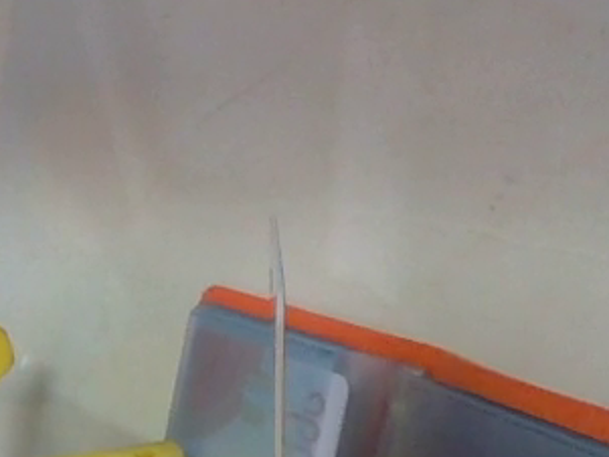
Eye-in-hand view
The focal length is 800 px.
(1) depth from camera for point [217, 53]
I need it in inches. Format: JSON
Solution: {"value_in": 9}
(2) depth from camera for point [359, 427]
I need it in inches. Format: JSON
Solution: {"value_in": 6}
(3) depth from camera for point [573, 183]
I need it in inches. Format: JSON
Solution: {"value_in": 5}
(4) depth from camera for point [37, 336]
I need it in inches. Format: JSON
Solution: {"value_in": 11}
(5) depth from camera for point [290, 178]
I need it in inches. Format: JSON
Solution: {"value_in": 7}
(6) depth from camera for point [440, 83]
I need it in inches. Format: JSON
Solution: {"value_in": 6}
